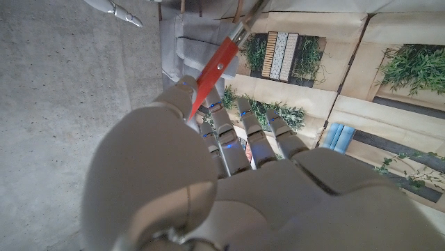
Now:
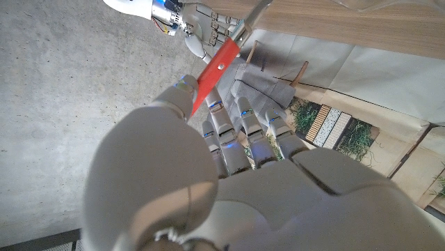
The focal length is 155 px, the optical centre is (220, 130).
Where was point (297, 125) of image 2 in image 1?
[251, 64]
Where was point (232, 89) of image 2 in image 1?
[178, 50]
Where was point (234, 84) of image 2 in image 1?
[177, 43]
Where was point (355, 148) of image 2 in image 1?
[308, 67]
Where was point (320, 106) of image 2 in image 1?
[267, 34]
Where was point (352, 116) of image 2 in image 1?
[299, 34]
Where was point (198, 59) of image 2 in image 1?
[125, 26]
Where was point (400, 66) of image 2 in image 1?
out of view
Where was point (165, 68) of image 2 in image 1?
[86, 50]
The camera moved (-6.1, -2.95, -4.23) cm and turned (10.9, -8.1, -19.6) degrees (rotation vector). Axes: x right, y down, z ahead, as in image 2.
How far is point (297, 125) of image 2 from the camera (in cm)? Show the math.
Same point in image 1: (251, 64)
Lens distortion: small, but non-square pixels can throw off triangulation
Depth ~ 58.6 cm
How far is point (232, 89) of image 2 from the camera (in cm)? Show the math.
Same point in image 1: (178, 50)
Lens distortion: small, but non-square pixels can throw off triangulation
Depth ~ 91.9 cm
